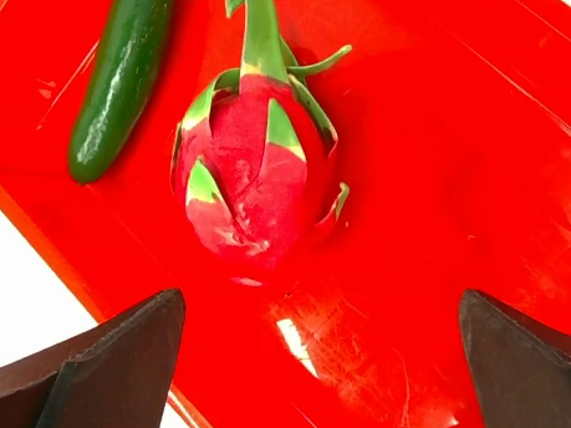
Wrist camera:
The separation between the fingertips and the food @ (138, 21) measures 27 centimeters.
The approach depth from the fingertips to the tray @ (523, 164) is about 14 centimeters.
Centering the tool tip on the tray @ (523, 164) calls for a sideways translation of 12 centimeters right.
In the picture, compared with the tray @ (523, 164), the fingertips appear lower.
